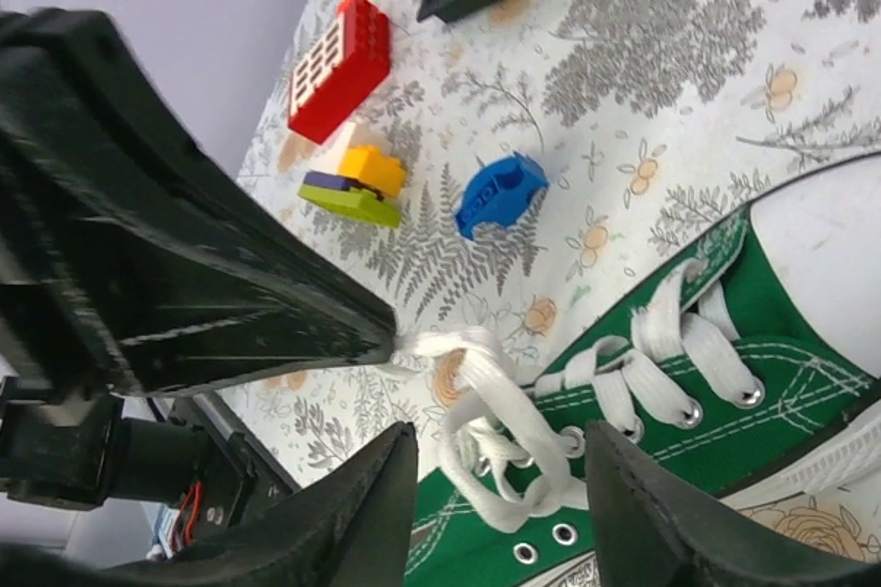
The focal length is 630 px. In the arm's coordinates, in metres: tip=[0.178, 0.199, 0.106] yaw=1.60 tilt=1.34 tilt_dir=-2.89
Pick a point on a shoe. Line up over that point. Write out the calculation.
Shoe: at (782, 358)
Where the gripper would land: (712, 489)
Gap right in the image ≈ 0.048 m
Gap up in the image ≈ 0.023 m
Image right, in the arm's axes = (cos(yaw), sin(yaw)) = (cos(1.60), sin(1.60)) = (-0.029, 1.000)
Image up, in the arm's axes = (-sin(yaw), cos(yaw)) = (-1.000, -0.029)
Move = gap right × image right + gap up × image up = 0.048 × (-0.029, 1.000) + 0.023 × (-1.000, -0.029) = (-0.024, 0.047) m
New position = tip + move = (0.178, 0.199) + (-0.024, 0.047) = (0.154, 0.246) m
Distance to move = √((-0.024)² + 0.047²) = 0.053 m
Already lined up (within 0.02 m)? 0.053 ≥ 0.02, so no
